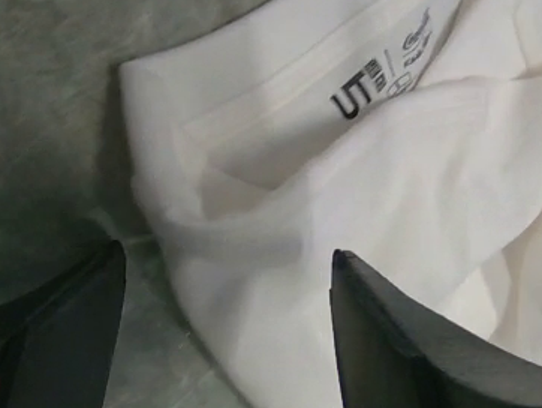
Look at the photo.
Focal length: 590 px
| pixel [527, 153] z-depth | 25cm |
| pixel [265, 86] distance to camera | 16cm |
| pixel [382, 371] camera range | 9cm |
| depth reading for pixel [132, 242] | 15cm |
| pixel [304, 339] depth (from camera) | 19cm |
